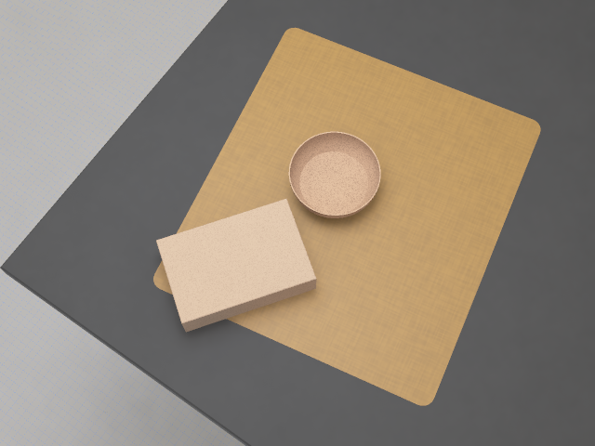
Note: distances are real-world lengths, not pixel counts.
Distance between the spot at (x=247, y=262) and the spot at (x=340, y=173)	172 millimetres
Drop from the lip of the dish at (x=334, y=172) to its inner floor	29 millimetres
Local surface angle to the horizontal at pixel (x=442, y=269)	0°
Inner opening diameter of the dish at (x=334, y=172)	107 millimetres
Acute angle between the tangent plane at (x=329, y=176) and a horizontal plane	0°
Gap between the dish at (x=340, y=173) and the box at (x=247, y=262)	13 millimetres
